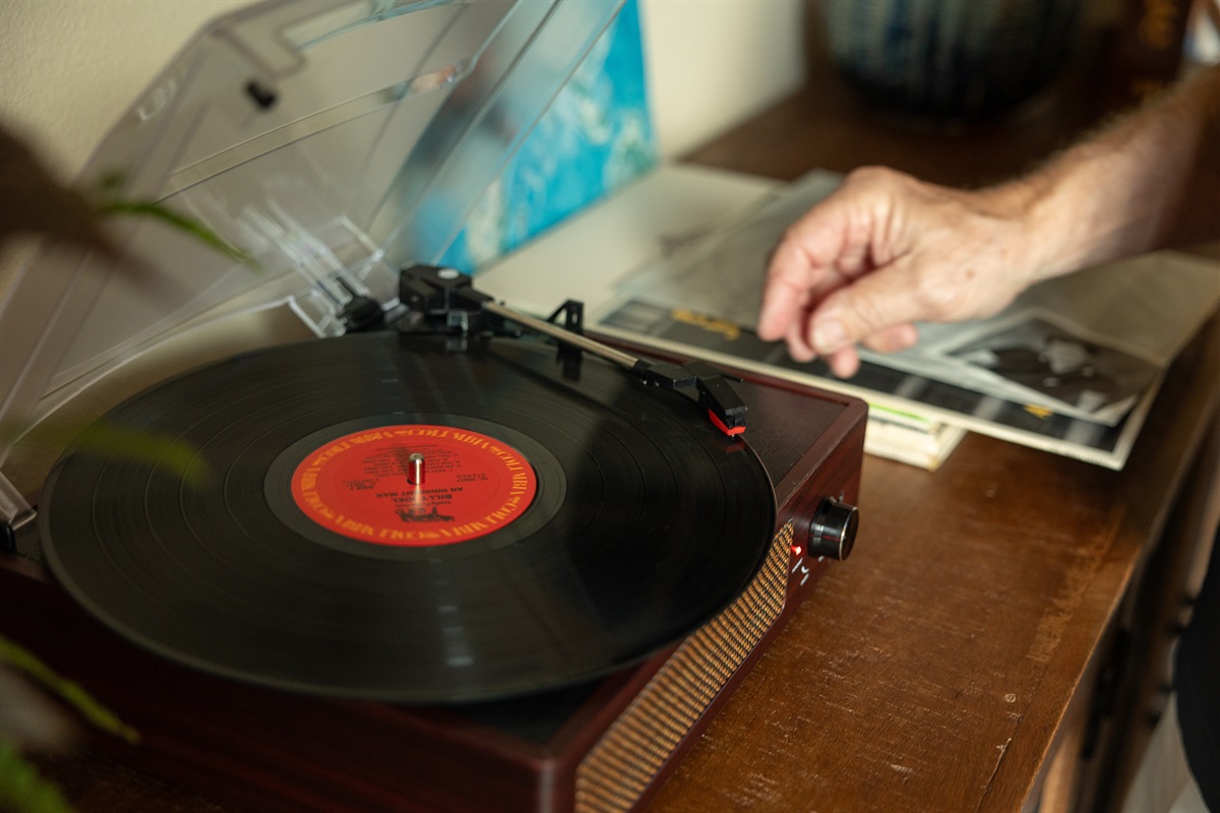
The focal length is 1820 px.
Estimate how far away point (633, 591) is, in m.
0.698
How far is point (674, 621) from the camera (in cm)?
68.3
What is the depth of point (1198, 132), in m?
1.082
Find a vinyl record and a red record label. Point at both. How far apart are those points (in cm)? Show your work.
Vinyl record: at (399, 532), depth ≈ 72.8 cm
Red record label: at (414, 485), depth ≈ 76.0 cm
Gap in the image plane ≈ 1.7 cm
Depth gap = 76.0 - 72.8 = 3.2 cm
Distance = √(gap in the image plane² + depth gap²) = √(1.7² + 3.2²) = 3.6 cm
